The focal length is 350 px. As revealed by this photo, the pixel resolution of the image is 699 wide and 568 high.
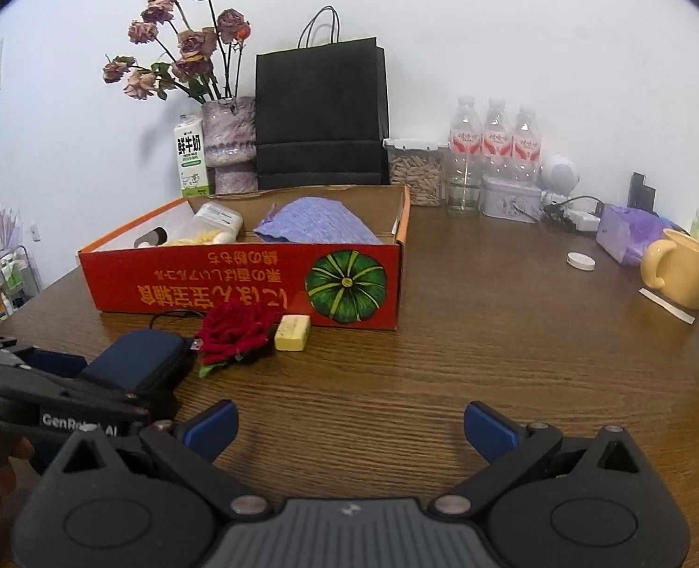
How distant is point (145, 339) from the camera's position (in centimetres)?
22.8

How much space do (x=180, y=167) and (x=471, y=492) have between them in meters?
0.873

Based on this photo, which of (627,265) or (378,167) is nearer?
(627,265)

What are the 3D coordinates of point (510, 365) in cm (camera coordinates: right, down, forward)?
(11.8, 5.7, 22.8)

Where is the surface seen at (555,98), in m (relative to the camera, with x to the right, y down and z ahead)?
(0.432, -0.412, 0.568)

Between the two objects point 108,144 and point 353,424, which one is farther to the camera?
point 108,144

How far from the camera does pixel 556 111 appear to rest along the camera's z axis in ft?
1.906

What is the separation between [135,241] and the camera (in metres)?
0.378

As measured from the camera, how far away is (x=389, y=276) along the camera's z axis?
0.249 meters

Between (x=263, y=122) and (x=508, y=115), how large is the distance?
50.8 centimetres

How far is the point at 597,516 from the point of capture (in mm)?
39

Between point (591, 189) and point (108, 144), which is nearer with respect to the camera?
point (591, 189)

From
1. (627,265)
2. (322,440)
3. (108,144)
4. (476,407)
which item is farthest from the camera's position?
(108,144)

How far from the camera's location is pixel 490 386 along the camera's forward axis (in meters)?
0.210

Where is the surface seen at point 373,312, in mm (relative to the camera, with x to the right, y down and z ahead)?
(19, 22, 265)

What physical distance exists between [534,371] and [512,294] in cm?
12.1

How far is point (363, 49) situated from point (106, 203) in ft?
3.271

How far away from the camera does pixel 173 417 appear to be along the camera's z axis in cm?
19.0

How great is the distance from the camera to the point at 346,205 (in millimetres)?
465

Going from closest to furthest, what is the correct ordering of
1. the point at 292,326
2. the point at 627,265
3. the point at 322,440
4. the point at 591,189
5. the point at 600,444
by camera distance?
the point at 600,444 < the point at 322,440 < the point at 292,326 < the point at 627,265 < the point at 591,189

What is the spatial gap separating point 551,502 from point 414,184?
2.097 feet

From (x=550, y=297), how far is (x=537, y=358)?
11.4cm

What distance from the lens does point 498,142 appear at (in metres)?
0.609
